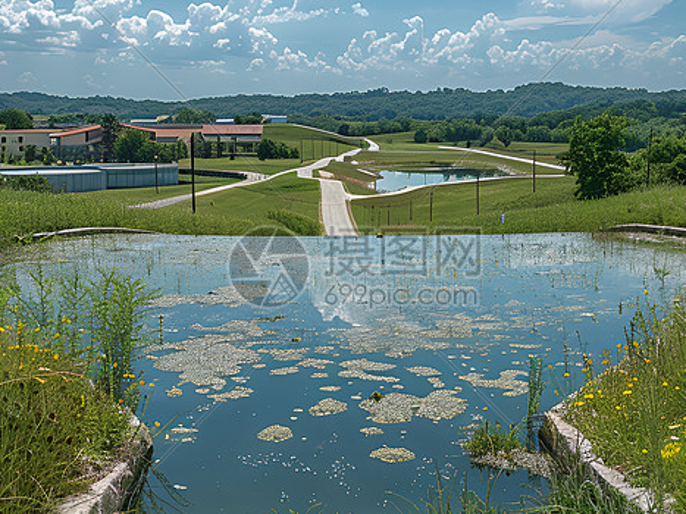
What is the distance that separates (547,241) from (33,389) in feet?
39.5

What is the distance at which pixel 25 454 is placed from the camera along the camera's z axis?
10.7ft

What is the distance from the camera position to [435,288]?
922cm

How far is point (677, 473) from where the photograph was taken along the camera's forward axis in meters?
2.98

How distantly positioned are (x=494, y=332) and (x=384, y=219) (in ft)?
81.5

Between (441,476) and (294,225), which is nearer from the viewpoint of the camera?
(441,476)

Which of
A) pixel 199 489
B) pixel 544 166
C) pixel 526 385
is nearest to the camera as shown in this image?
pixel 199 489

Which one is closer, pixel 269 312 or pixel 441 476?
pixel 441 476

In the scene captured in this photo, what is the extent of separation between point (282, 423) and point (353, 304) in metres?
3.59

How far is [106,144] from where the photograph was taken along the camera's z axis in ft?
238

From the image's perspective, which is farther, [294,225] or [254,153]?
[254,153]

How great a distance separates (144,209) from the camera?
2038 centimetres

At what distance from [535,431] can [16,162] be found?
3027 inches

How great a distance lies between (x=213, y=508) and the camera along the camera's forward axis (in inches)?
151

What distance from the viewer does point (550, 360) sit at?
603 cm

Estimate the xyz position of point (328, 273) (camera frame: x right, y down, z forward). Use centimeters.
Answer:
(-22, 26, 1034)

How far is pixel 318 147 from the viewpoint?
5413cm

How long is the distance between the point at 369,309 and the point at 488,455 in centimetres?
389

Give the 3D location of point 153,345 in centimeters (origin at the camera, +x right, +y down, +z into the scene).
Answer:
(-178, 84, 641)

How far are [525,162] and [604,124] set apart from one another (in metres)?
20.0

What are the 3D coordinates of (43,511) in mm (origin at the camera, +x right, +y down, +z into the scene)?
(-1338, 1140, 3047)

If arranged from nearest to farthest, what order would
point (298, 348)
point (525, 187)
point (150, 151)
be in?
point (298, 348) → point (525, 187) → point (150, 151)

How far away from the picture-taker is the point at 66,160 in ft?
241
